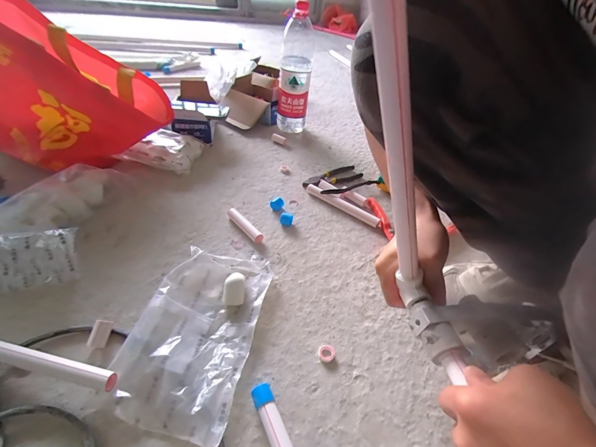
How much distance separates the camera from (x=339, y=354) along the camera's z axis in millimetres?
396

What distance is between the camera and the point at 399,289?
0.340 m

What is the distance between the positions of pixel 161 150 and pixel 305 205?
1.180 ft

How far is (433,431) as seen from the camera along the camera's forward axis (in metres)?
0.337

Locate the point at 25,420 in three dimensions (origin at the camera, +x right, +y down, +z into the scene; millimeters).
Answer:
(-290, 210, 313)

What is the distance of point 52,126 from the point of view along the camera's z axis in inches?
25.04

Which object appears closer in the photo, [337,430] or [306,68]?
[337,430]

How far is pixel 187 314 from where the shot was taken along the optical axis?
40.9 cm

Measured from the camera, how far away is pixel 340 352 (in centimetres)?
39.8

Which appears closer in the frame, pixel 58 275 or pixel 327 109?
pixel 58 275

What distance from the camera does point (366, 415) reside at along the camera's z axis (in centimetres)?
34.4

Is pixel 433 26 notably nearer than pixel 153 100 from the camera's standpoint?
Yes

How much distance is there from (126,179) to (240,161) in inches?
10.17

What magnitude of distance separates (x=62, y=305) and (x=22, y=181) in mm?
378

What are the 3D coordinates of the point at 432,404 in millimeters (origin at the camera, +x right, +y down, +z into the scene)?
(164, 220, 358)

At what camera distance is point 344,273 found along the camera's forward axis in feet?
1.649

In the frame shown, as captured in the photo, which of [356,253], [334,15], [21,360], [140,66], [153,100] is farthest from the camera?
[334,15]

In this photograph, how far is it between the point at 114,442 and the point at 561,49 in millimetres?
511

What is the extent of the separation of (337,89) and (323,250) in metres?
0.973

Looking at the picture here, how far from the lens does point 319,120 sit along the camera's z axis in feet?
3.268

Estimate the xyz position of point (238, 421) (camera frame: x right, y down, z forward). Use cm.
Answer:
(-6.7, 22.3, 33.0)

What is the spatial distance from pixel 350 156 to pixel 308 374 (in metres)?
0.602

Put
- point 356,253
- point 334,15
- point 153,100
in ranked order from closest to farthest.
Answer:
point 356,253 < point 153,100 < point 334,15
